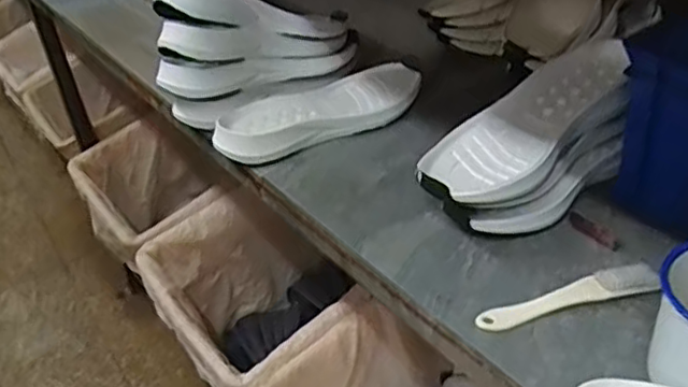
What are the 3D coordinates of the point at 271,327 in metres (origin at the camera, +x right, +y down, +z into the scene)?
(-0.173, 0.320, 1.637)

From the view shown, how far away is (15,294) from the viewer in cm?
200.8

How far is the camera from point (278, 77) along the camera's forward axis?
0.910 metres

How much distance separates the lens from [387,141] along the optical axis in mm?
833

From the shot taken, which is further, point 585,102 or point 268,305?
point 268,305

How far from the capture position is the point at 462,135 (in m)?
0.687

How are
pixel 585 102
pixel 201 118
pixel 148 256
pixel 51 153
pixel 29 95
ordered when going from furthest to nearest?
1. pixel 51 153
2. pixel 29 95
3. pixel 148 256
4. pixel 201 118
5. pixel 585 102

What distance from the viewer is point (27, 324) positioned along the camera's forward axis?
1915 millimetres

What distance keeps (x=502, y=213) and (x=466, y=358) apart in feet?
0.508

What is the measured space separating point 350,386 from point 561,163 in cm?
65.0

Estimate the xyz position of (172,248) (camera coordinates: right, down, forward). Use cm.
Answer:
(-35.4, 11.4, 141.6)

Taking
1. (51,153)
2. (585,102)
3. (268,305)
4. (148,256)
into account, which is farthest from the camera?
(51,153)

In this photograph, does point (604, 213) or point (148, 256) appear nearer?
point (604, 213)

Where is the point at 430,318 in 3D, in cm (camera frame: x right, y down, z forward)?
(7.5, 10.8, 59.4)

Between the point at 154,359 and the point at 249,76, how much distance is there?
3.943 ft

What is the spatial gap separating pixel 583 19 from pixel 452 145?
1.033ft

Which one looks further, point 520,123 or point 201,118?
point 201,118

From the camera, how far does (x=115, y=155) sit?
5.898ft

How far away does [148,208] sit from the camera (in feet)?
6.147

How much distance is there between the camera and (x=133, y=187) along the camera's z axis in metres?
1.837

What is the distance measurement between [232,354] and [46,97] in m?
0.920

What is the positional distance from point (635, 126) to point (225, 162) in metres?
0.480

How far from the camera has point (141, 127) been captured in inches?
71.64
